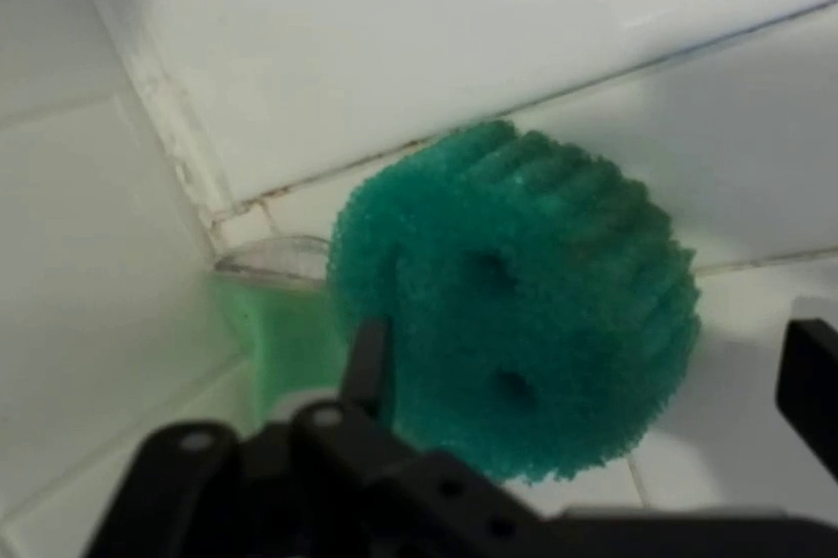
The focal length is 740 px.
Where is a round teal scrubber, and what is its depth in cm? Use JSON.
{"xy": [525, 299], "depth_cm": 17.6}
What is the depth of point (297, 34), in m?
0.24
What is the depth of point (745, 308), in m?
0.19
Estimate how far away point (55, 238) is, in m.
0.24
